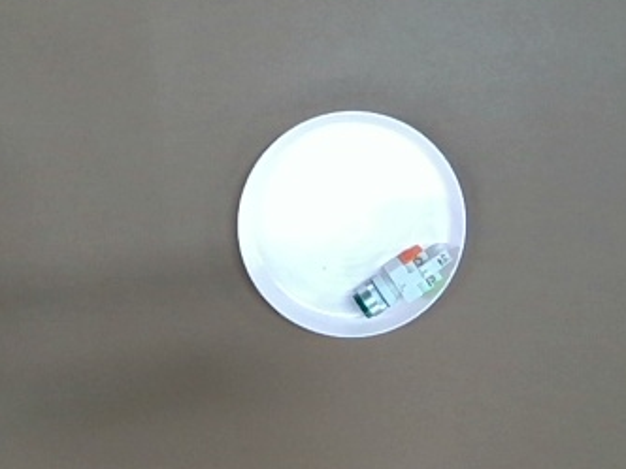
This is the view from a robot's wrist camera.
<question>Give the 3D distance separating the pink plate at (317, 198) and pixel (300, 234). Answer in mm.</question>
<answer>33 millimeters</answer>
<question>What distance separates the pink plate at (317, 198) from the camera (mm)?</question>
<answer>602 millimeters</answer>
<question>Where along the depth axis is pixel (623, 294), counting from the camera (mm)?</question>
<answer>624 millimeters</answer>
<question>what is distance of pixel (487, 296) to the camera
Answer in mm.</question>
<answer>621 millimeters</answer>
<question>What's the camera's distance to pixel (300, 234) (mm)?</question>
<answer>605 millimeters</answer>
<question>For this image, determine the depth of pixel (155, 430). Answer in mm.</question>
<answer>627 millimeters</answer>
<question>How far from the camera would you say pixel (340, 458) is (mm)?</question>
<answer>634 millimeters</answer>
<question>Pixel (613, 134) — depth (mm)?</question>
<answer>608 millimeters</answer>
